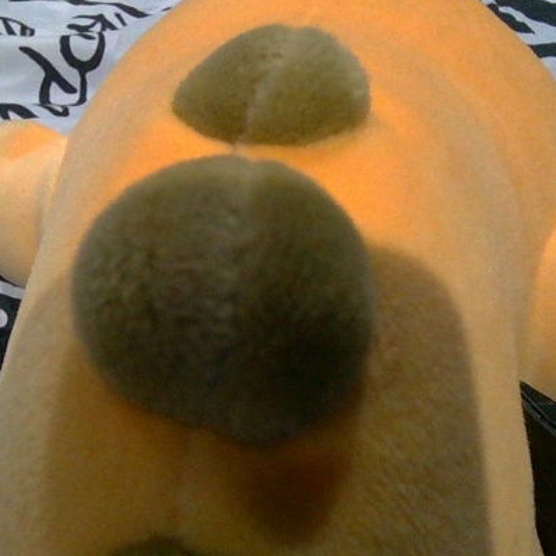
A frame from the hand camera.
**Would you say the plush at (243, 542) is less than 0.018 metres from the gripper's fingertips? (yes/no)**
No.

